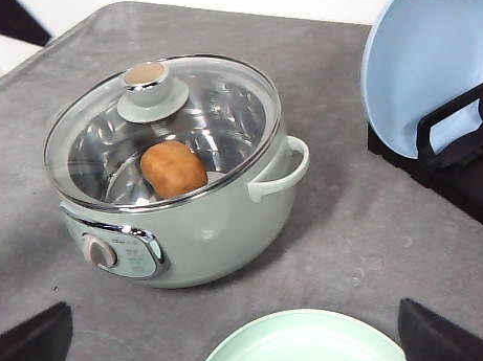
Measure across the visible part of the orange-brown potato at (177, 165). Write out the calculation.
True size ≈ 5.9 cm
Endpoints: (148, 180), (196, 156)
Apparent size = √((196 − 148)² + (180 − 156)²) = 54 px
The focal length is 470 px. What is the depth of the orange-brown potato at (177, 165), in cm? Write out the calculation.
Distance = focal length × true size / apparent size = 470 × 5.9 / 54 = 51.4 cm
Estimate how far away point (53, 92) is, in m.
0.839
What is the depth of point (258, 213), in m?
0.440
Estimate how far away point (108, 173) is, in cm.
54.6
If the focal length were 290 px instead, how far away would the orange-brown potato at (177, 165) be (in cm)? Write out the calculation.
Distance = focal length × true size / apparent size = 290 × 5.9 / 54 = 31.7 cm
